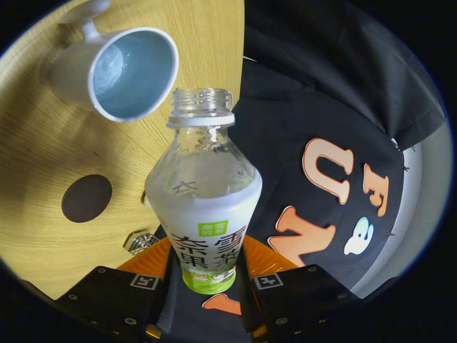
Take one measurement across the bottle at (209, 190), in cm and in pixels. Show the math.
Real span ≈ 5.4 cm
Edge pixels: (149, 172), (256, 204)
Apparent span = √((256 − 149)² + (204 − 172)²) = 112 px
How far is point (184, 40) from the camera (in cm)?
22.4
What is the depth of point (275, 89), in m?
0.740
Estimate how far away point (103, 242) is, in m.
0.293
